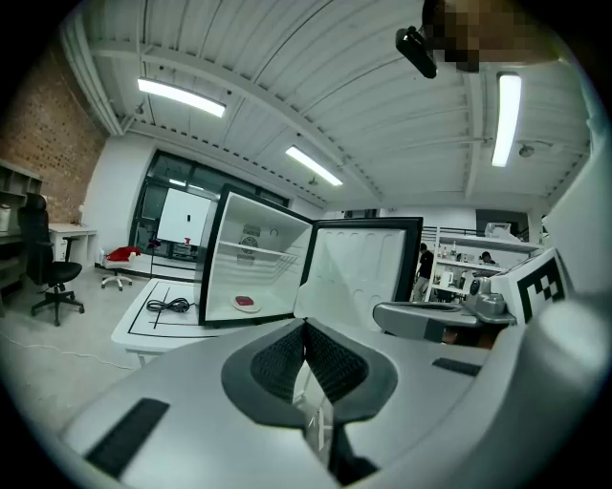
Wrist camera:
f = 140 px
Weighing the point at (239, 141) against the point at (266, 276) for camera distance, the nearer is the point at (266, 276).
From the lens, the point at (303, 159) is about 2.08 m away.
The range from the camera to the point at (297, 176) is 3.34 m.
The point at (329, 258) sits 0.54 m from the camera.
